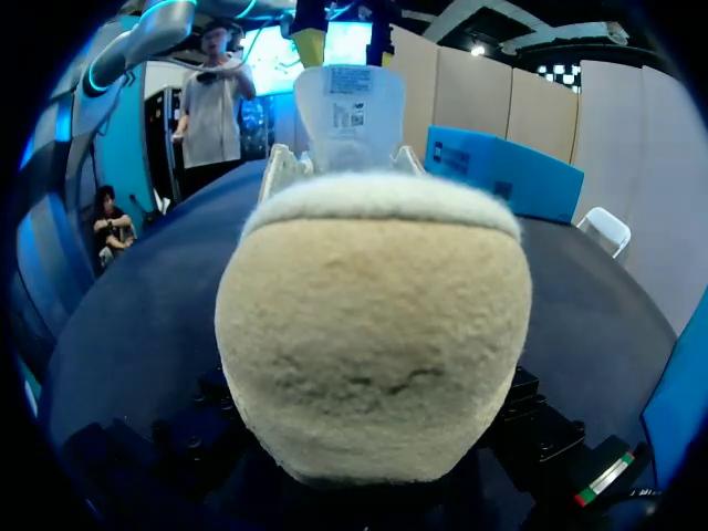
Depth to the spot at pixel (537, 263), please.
Approximately 0.247 metres.
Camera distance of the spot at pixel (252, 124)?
Approximately 1.603 metres.
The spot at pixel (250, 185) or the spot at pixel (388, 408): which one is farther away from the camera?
The spot at pixel (250, 185).
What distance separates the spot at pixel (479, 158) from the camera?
Approximately 0.364 metres.
